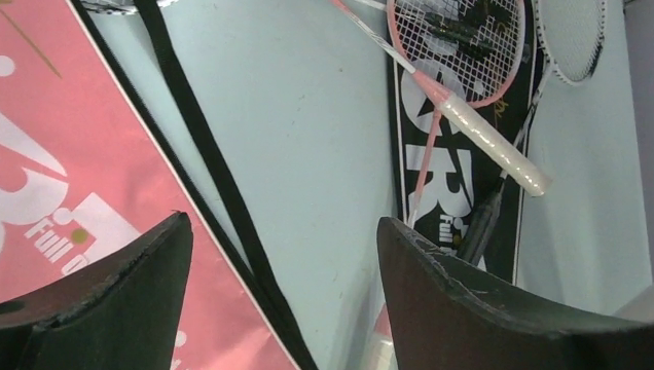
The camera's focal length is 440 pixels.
Input: The point at [562, 272] is less than 1300 mm from camera, true?
[A] No
[B] Yes
Output: [B] Yes
Input: Does the point at [48, 355] lie farther from the camera than the point at [433, 171]?
[A] No
[B] Yes
Output: [A] No
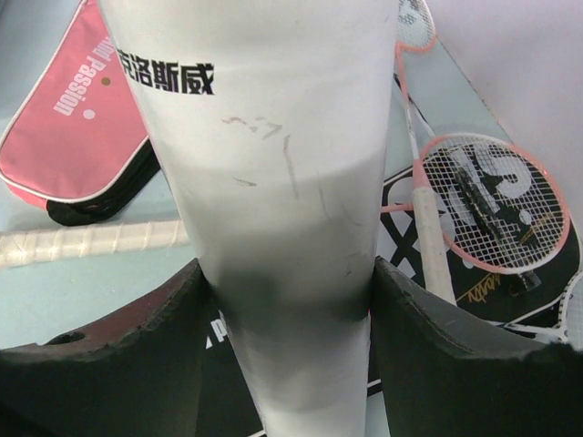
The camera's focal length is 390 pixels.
Input: The point at [206, 276] is less than 50 mm from camera, true?
[A] Yes
[B] No
Output: [B] No
Input: Does the point at [259, 395] lie farther from the camera than the point at [489, 44]?
[A] Yes
[B] No
Output: [B] No
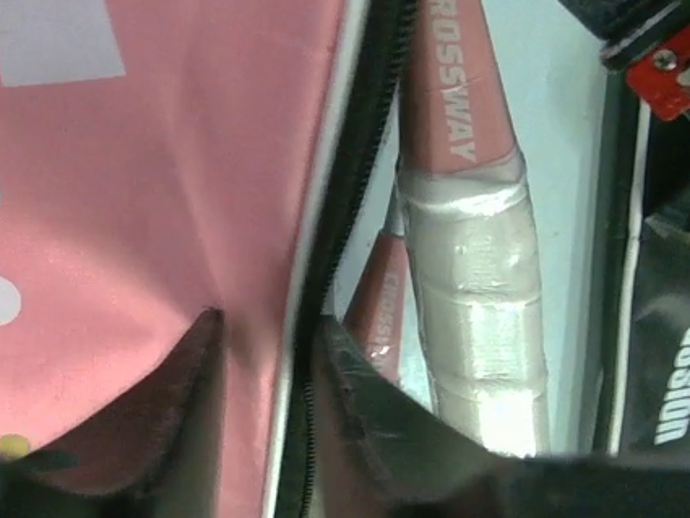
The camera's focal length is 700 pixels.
Input: The point at [655, 301] is less than 610 mm from camera, true?
[A] Yes
[B] No
Output: [A] Yes
Input: Does the point at [679, 435] lie farther from the camera than the point at [47, 351]?
[A] No
[B] Yes
Output: [B] Yes
